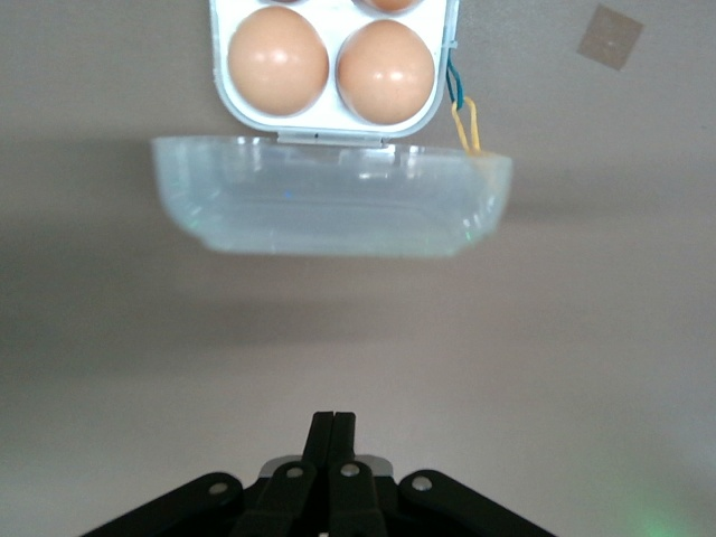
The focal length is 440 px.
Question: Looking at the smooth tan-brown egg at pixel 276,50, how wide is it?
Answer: 4.2 cm.

